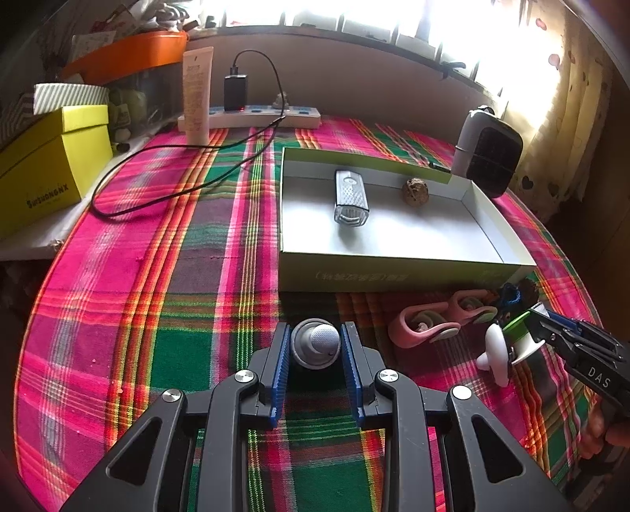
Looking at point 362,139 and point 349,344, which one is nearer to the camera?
point 349,344

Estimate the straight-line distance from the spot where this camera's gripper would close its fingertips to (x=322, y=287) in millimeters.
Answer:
30

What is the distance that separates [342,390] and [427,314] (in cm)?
7.0

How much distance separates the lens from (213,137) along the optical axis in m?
0.32

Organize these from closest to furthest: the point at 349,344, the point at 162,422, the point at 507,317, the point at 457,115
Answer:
1. the point at 162,422
2. the point at 349,344
3. the point at 507,317
4. the point at 457,115

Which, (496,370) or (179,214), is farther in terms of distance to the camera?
(179,214)

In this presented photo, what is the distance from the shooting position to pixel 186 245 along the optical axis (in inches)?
6.52

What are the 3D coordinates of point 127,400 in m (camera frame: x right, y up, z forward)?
(-0.104, -0.073, 0.089)

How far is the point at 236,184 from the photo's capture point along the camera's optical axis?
0.23m

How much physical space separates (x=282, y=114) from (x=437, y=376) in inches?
16.17

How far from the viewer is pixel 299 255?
0.13 meters

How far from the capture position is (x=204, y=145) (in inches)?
11.12

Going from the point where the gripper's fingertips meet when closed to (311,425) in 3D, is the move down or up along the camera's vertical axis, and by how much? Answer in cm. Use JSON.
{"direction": "down", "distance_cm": 4.4}

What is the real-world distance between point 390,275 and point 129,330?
0.553ft

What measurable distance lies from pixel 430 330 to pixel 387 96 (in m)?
0.61

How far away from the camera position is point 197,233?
0.17 metres

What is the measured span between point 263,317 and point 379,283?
7.5cm

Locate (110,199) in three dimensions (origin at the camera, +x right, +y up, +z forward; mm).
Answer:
(-224, 74, 189)

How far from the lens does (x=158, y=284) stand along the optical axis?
141 mm

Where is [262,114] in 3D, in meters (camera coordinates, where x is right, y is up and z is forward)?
(-0.087, 0.255, 0.341)

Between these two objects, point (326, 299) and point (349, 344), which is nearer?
point (349, 344)

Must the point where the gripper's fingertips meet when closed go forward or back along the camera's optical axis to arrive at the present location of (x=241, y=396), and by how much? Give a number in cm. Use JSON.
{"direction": "back", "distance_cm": 6.1}

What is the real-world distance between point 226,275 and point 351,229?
106 millimetres

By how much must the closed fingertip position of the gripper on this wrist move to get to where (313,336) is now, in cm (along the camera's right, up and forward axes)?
(0.0, 0.6, -3.1)

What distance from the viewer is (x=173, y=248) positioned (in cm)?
16.2

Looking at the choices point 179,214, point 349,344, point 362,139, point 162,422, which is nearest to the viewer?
point 162,422

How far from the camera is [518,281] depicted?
0.580 ft
